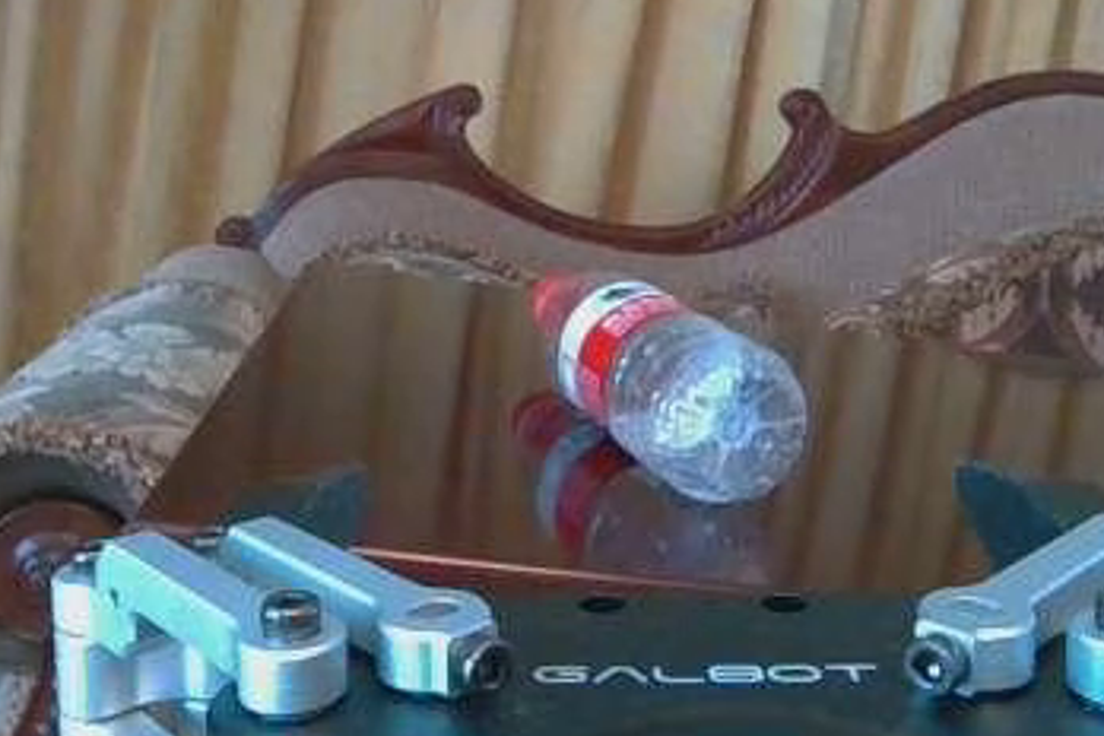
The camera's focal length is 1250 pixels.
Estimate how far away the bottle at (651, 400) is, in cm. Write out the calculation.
Real size ~ 6.3 cm
Edge pixels: (622, 452), (701, 314)
Size in the image = sqrt((701 - 622)**2 + (452 - 314)**2) = 159 px
Distance = focal length * real size / size in the image = 1250 * 6.3 / 159 = 49.5 cm
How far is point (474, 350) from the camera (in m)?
0.662
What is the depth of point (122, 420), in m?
1.068
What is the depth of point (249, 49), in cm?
245.0
